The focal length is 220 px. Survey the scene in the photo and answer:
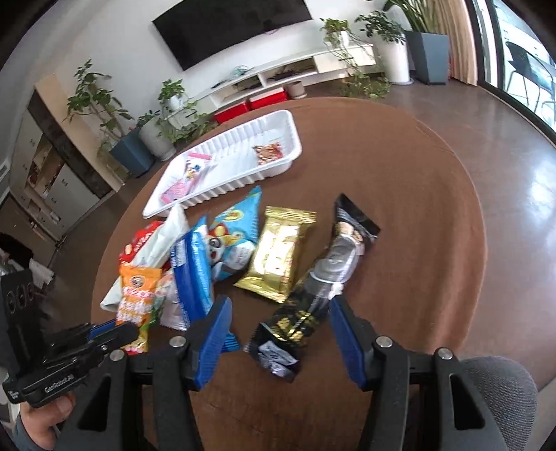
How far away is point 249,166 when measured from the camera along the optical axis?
33.9cm

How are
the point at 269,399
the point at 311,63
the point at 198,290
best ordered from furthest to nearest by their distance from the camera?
1. the point at 311,63
2. the point at 198,290
3. the point at 269,399

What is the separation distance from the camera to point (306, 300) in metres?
0.148

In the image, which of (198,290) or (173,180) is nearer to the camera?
(198,290)

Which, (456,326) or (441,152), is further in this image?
(441,152)

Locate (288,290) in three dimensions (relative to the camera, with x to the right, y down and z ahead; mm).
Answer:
(9, 55, 179)

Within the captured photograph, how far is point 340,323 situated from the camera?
0.284 ft

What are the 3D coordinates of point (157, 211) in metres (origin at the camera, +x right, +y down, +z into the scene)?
(-0.189, -0.026, 0.310)

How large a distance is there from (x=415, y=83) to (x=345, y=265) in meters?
2.369

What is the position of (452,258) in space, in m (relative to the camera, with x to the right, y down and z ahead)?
(0.148, 0.025, 0.141)

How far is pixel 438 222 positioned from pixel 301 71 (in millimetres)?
2207

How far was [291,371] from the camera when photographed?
134 mm

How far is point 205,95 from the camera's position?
5.999ft

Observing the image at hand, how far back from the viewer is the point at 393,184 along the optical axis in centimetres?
20.6

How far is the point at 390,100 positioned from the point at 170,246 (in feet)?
6.036

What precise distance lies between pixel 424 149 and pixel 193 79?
8.271ft

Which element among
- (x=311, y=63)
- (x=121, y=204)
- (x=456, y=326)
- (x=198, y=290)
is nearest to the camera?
(x=456, y=326)

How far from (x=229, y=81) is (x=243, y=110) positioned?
0.358m

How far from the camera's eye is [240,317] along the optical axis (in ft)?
0.599

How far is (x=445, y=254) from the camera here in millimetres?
145

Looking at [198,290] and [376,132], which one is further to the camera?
[376,132]

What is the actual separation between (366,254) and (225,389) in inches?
6.80

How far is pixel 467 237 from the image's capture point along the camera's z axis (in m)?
0.144
